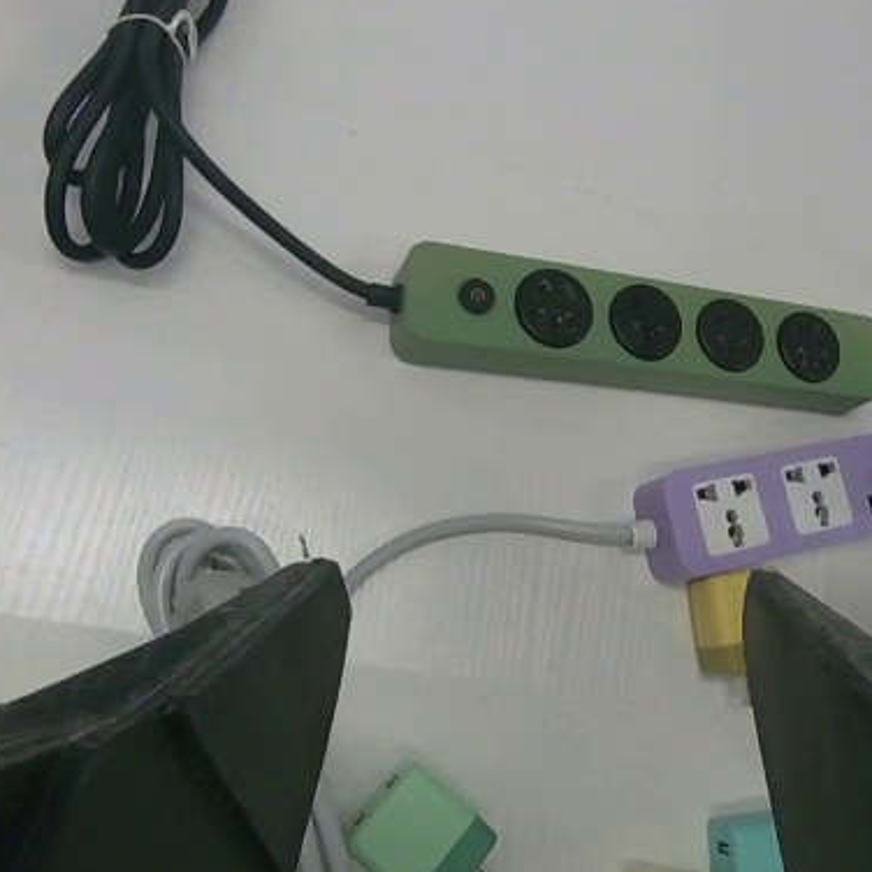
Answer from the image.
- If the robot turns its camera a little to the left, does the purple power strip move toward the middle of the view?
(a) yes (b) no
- b
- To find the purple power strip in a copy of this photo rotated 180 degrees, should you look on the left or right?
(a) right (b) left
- b
